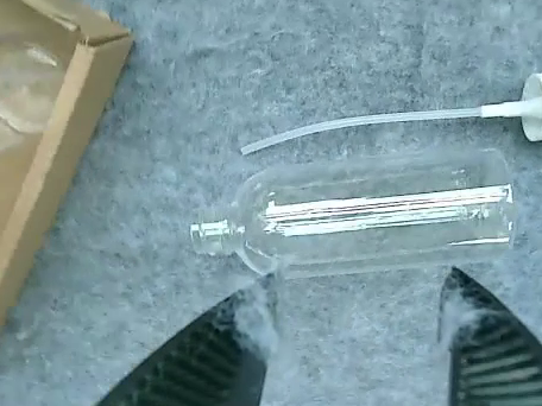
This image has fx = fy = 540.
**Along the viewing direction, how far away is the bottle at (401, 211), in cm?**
21.4 cm

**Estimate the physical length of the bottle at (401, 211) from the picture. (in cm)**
13.0 cm

